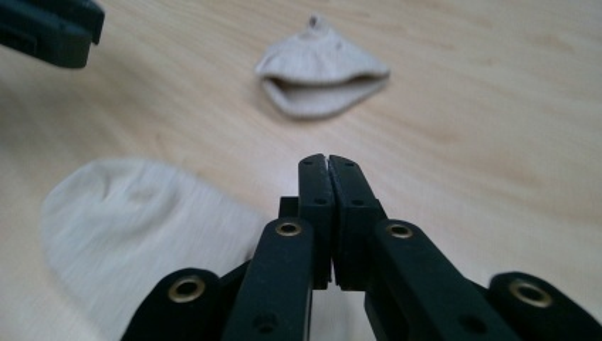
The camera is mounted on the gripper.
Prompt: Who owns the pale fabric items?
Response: I can't tell from the photo who owns them.

Prompt: From where this photo was taken, how far away is the spot at pixel (318, 188) in millimeters?
Response: 84 millimetres

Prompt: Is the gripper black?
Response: Yes, the gripper is black.

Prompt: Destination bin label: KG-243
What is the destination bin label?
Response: KG-243

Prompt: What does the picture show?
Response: A black gripper is above a light wood-look surface with two pale, sock-like fabric items on it, and part of another dark object shows at the top left.

Prompt: The small bunched sock located at (323, 73) vs the spot at pixel (509, 198): is the first one nearer the camera? Return a boolean.
Response: False

Prompt: The spot at pixel (409, 256) vs the spot at pixel (200, 175): is the first one nearer the camera? Return a boolean.
Response: True

Prompt: Estimate the camera's range to the flat sock located at (134, 219). In millimeters, please.
Response: 165 millimetres

